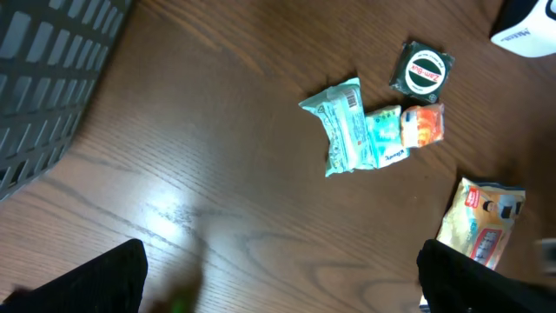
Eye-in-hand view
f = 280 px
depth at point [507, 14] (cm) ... 38.5
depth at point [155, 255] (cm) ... 37.6
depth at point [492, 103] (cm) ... 42.8
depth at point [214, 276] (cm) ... 39.8
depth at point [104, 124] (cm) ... 33.4
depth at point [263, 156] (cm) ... 37.7
